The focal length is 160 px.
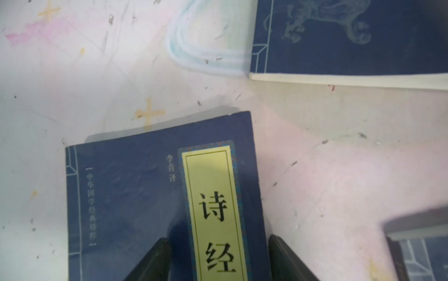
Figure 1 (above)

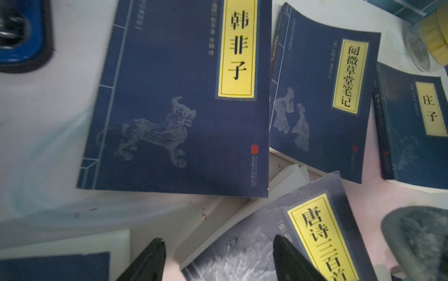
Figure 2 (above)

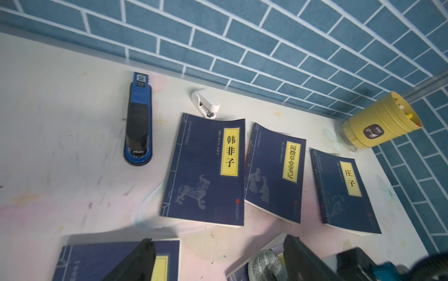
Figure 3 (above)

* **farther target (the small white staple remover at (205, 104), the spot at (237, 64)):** The spot at (237, 64)
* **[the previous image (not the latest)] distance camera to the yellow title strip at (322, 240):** 0.124m
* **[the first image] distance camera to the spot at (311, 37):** 0.094m
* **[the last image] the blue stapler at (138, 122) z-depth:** 0.213m
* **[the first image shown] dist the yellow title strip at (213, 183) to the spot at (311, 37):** 0.099m
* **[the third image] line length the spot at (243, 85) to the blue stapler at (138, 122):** 0.317m
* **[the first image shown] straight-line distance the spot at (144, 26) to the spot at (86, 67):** 0.056m
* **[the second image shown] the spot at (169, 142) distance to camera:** 0.117m
